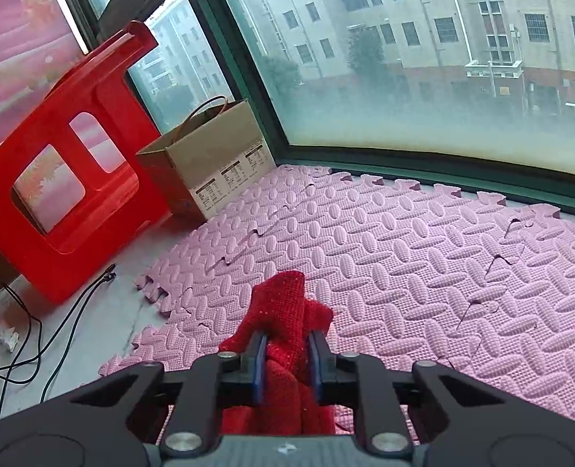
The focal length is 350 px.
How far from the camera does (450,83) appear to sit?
1.147ft

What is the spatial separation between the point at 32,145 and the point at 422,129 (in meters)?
0.591

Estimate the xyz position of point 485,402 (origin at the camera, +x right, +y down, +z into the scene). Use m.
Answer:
(0.045, 0.037, 0.063)

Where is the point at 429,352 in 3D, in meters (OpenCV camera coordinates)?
(0.100, 0.082, 0.223)

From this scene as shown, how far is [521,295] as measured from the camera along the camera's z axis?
0.224m

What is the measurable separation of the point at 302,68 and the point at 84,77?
0.376 m

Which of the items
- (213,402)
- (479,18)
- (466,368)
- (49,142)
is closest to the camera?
(213,402)

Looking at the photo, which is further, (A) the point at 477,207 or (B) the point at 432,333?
(A) the point at 477,207

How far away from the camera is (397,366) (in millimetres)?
224

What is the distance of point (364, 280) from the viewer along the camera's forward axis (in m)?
0.306

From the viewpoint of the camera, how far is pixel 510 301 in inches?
8.84

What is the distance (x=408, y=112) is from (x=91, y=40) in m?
0.985

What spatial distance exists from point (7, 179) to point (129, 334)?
337 mm

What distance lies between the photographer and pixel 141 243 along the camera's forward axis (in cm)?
59.4

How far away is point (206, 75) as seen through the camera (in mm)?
643

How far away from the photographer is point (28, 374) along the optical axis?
38.9 cm

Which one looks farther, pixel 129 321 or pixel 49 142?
pixel 49 142

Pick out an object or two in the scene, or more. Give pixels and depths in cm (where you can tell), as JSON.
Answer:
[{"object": "large window", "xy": [451, 46]}, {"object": "red plastic stool", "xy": [64, 173]}, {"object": "red garment", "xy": [282, 310], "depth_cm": 13.7}, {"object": "mat", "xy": [451, 267], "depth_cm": 27.7}, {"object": "brown paper bag", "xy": [211, 154], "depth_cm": 52.8}]
